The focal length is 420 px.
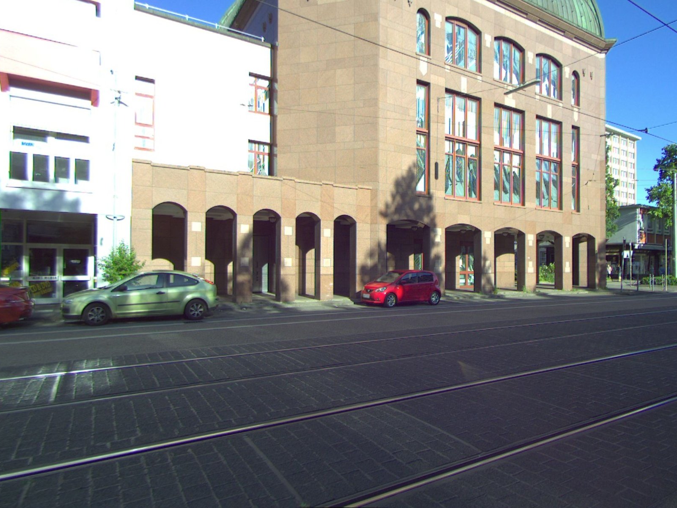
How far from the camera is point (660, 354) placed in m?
7.02

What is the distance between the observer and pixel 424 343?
8191 mm

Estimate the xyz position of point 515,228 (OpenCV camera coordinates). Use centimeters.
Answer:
(1047, -146, 2449)

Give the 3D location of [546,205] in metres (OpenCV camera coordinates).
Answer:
(13.13, -2.89, 26.03)

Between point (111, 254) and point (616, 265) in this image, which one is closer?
point (111, 254)

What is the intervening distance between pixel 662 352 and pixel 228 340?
28.5ft

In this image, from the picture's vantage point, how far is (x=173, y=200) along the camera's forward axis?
14895 millimetres

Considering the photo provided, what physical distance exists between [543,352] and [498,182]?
18525 mm

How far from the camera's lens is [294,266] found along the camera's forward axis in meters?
19.8

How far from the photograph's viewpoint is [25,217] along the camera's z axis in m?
12.8

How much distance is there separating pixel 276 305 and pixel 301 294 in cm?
404

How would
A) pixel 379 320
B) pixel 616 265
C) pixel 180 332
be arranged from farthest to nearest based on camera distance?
1. pixel 616 265
2. pixel 379 320
3. pixel 180 332

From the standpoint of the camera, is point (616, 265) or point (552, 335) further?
point (616, 265)

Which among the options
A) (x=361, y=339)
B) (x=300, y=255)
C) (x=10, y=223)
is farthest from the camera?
(x=300, y=255)

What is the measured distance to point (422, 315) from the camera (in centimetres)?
1385

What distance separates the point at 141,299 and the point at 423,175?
14.3 meters

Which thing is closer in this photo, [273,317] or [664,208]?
[273,317]

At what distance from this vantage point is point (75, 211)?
1348 centimetres

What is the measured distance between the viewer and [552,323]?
1071 cm

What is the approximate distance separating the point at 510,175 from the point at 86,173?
2143 centimetres

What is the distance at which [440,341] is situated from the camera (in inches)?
326

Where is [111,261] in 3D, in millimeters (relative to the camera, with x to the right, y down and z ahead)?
(-7417, 247, 13712)

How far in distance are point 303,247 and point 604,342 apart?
14.6 meters
